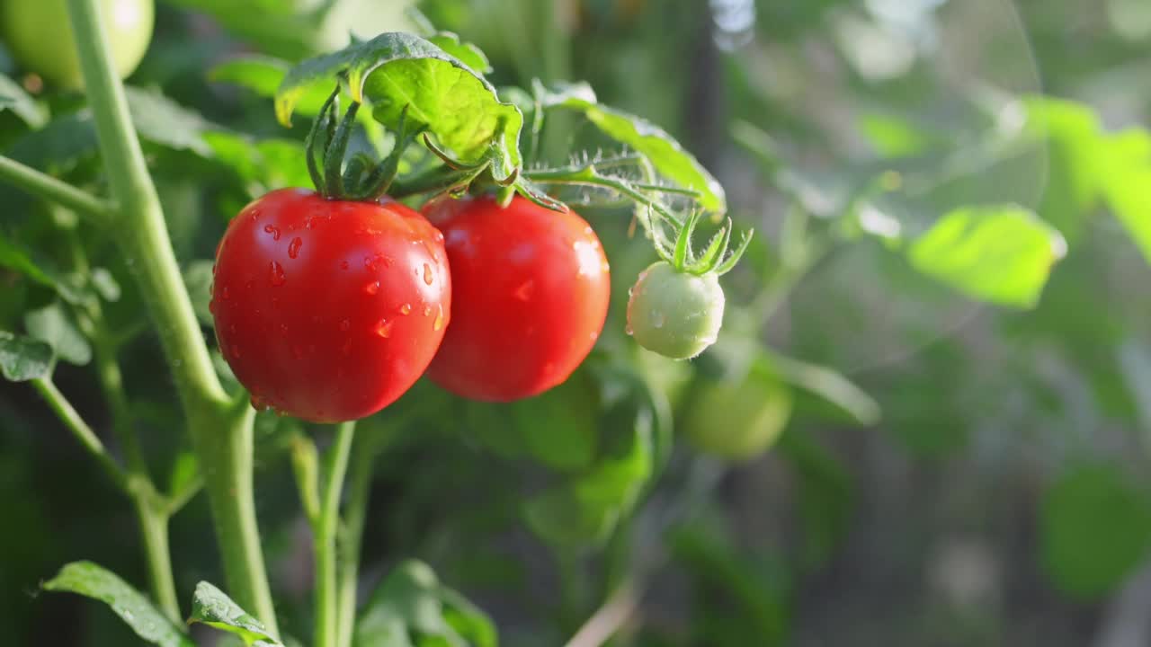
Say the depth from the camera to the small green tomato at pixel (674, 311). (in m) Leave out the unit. 0.377
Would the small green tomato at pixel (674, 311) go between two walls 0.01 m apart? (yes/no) no
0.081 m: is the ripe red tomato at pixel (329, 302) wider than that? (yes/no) no
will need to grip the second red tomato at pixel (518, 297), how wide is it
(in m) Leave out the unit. 0.056
